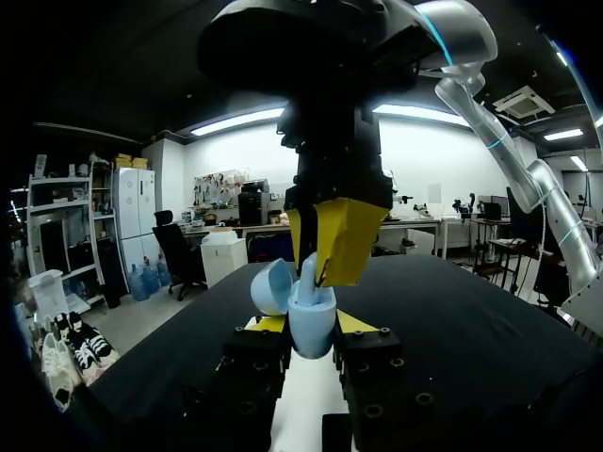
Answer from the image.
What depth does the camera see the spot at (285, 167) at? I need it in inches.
~119.3 inches

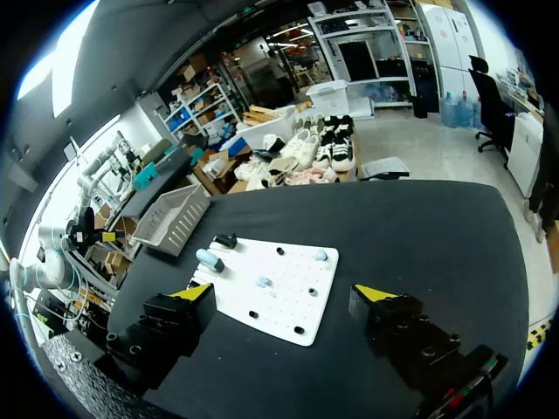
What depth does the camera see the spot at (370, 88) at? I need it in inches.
~80.8 inches

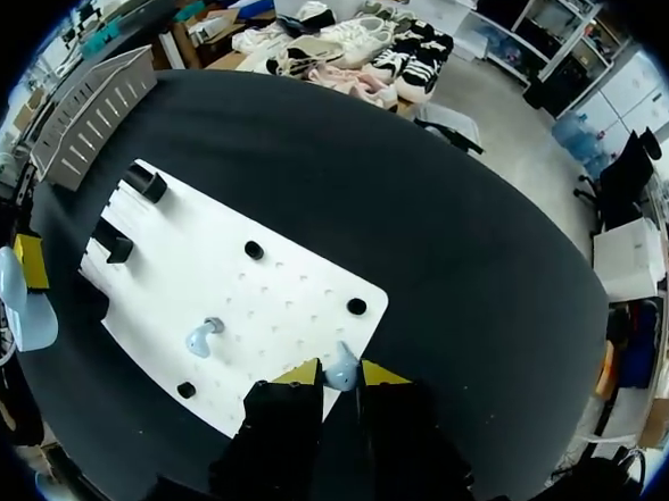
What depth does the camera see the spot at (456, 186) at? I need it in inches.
~7.9 inches

